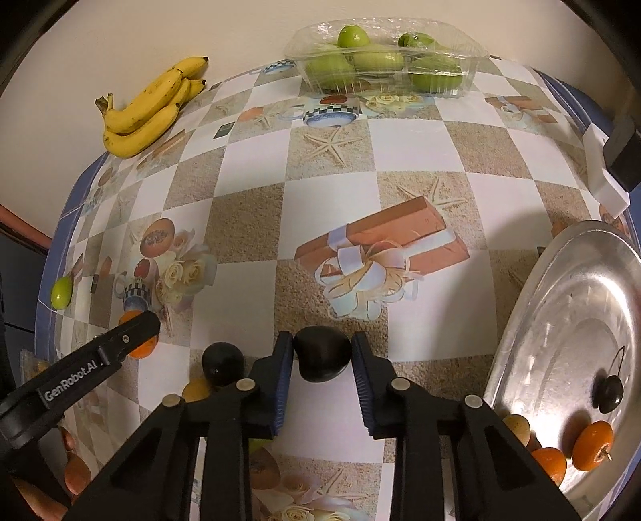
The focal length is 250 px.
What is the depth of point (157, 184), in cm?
22.1
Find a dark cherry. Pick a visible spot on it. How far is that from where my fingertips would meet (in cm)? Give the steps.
Where the fingertips would meet: pixel (321, 343), depth ≈ 12.9 cm
Dark cherry: pixel (323, 350), depth ≈ 11.2 cm
Ahead = object depth - fingertip depth = 11.2 - 12.9 = -1.7 cm
Right of the fingertips ≈ 0.1 cm
Down from the fingertips ≈ -0.1 cm
Distance = √(ahead² + right² + down²) = √((-1.7)² + 0.1² + (-0.1)²) = 1.7 cm
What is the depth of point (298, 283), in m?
0.148
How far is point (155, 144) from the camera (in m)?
0.267
